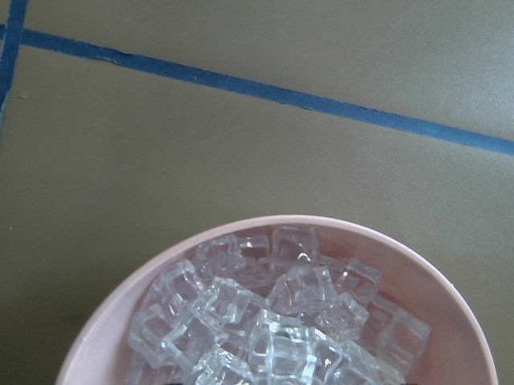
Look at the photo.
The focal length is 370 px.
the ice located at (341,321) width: 2.4 centimetres
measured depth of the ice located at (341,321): 20.4 centimetres
